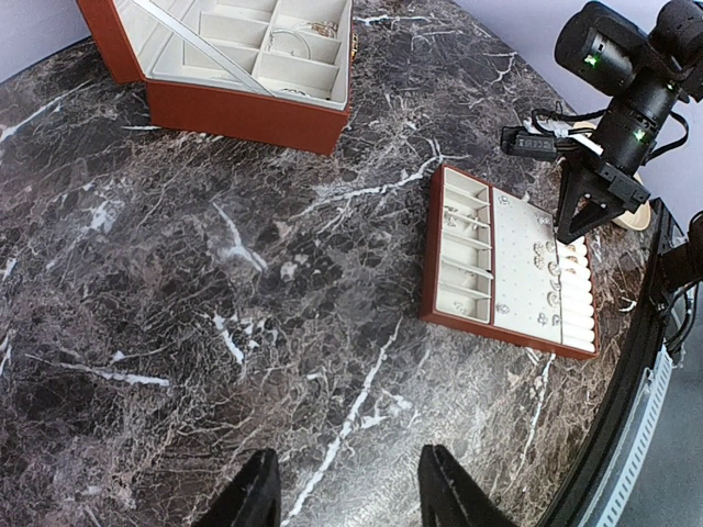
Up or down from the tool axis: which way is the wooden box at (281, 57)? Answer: up
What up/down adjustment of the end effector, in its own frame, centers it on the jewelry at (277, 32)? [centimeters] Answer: 17.4 centimeters up
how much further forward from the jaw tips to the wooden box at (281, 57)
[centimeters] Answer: 31.7 centimeters
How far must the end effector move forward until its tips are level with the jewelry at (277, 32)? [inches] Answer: 14.1 inches
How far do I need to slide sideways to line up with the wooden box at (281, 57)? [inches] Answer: 2.5 inches to the left
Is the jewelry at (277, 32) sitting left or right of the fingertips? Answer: left
